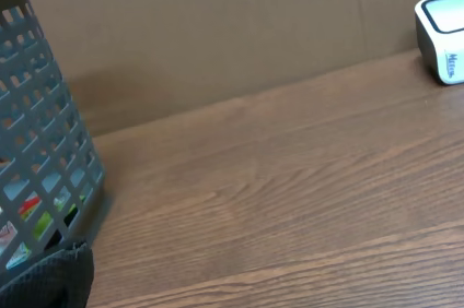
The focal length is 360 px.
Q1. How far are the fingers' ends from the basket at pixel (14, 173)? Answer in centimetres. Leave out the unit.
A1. 28.6

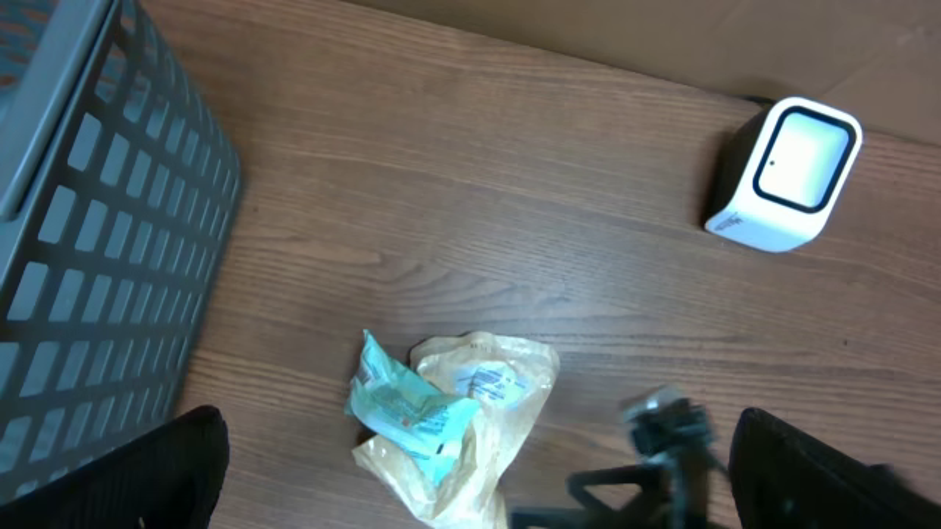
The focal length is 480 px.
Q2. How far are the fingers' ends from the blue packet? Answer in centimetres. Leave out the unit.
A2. 29.3

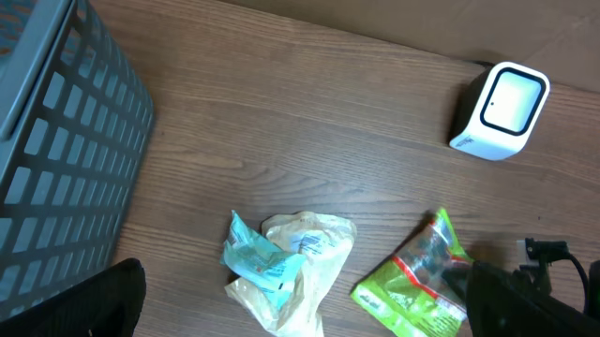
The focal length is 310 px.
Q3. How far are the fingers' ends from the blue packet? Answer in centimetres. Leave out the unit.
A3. 29.7

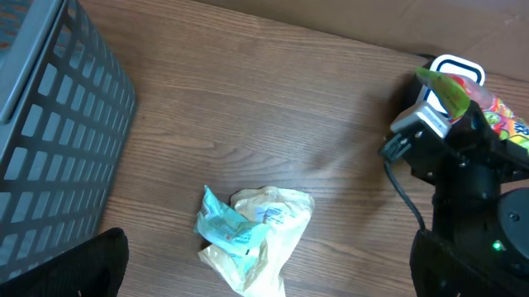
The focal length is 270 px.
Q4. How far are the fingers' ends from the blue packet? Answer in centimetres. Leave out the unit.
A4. 29.1

